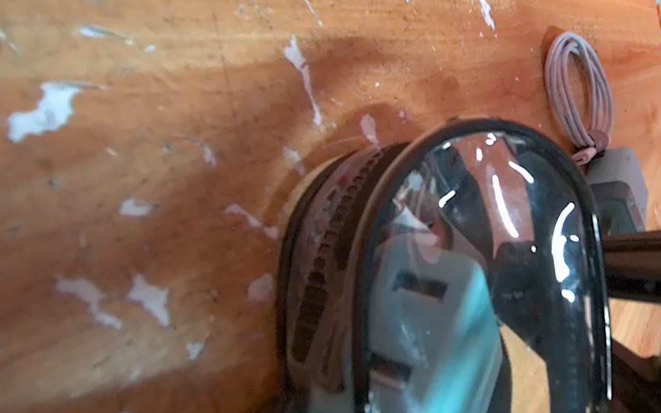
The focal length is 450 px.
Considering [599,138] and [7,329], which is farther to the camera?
[599,138]

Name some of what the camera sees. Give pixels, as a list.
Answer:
- case (471,337)

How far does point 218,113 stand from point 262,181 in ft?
0.056

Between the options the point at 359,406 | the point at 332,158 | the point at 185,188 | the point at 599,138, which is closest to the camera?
the point at 359,406

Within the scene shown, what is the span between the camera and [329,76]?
126 mm

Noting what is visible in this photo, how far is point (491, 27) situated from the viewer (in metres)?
0.182

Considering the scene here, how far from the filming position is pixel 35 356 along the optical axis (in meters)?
0.088

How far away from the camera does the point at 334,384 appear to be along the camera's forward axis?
0.289 ft

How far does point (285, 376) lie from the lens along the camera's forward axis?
0.362 feet

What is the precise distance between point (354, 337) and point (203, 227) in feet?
0.132

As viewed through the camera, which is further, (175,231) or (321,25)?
(321,25)

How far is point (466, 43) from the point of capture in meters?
0.169

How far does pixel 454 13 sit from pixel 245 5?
0.290ft

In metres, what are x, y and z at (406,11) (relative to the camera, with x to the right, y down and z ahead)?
(0.026, -0.062, 0.147)

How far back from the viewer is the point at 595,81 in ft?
0.788

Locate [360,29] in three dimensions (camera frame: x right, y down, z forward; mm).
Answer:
(9, -50, 134)

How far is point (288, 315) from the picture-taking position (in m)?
0.110

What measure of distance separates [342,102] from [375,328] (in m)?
0.065
